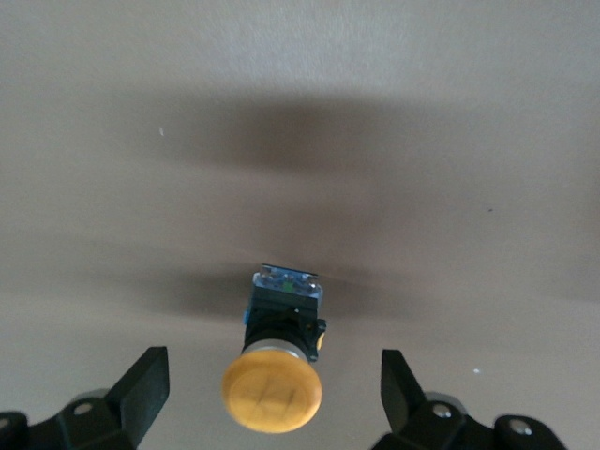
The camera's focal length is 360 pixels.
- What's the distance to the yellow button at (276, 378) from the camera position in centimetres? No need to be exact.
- 13 cm
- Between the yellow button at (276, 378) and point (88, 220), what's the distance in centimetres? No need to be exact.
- 14 cm
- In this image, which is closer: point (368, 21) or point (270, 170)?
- Point (368, 21)
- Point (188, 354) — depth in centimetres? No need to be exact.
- 23 cm
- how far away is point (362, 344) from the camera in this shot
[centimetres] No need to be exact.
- 22 cm
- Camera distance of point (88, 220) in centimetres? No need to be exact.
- 20 cm
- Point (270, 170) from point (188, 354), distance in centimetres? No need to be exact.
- 13 cm
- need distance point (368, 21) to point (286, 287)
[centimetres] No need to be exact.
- 13 cm
